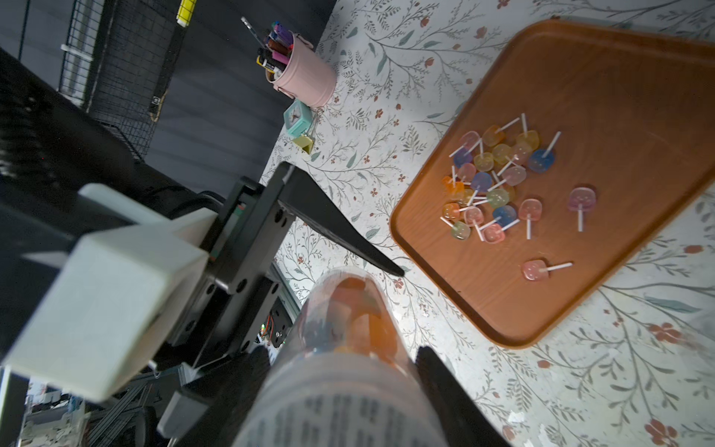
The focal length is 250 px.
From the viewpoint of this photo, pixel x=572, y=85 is 26.7 centimeters away.
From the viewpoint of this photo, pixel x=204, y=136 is 61.8 centimeters away.
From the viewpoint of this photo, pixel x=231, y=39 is 55.2 centimeters away.
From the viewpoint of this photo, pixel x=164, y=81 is 40.5 centimeters away.
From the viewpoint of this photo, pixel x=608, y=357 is 22.6 centimeters away.
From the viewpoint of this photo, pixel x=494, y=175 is 30.4 centimeters away.
